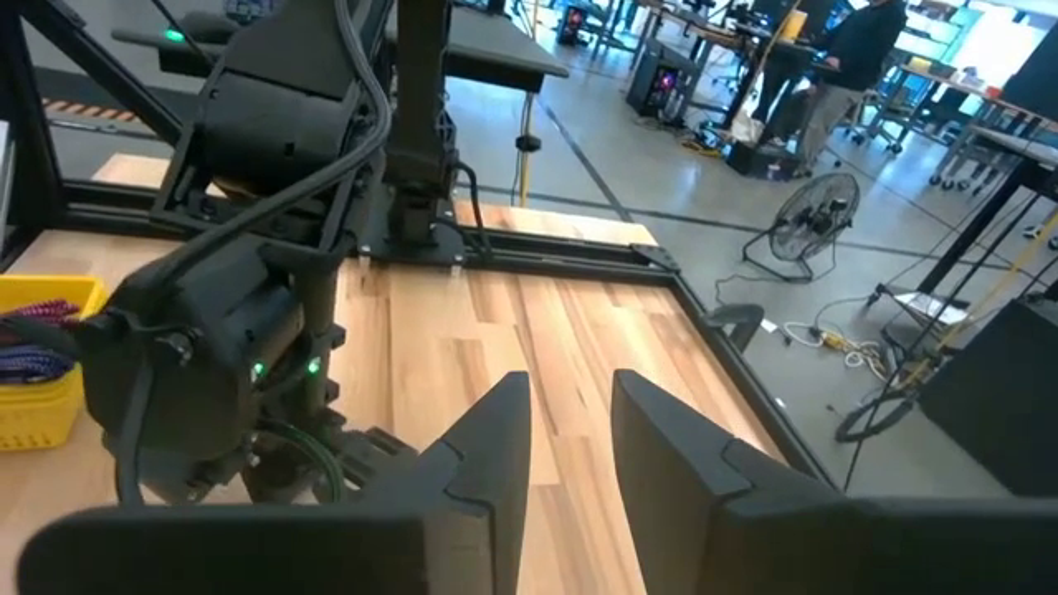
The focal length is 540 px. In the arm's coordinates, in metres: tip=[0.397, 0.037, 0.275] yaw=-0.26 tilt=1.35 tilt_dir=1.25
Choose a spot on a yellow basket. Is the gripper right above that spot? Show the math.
Yellow basket: pixel (38, 405)
Spot straight below the gripper: below the image
Gap right in the image ≈ -0.262 m
Gap up in the image ≈ 0.155 m
Image right, in the arm's axes = (cos(yaw), sin(yaw)) = (cos(-0.26), sin(-0.26)) = (0.966, -0.257)
Image up, in the arm's axes = (-sin(yaw), cos(yaw)) = (0.257, 0.966)
Move = gap right · image right + gap up · image up = -0.262 · (0.966, -0.257) + 0.155 · (0.257, 0.966) = (-0.213, 0.217) m
Goal = tip + move = (0.397, 0.037) + (-0.213, 0.217) = (0.184, 0.254) m
Distance to move = √((-0.213)² + 0.217²) = 0.304 m
Lined up (within 0.02 m)? 0.304 ≥ 0.02, so no
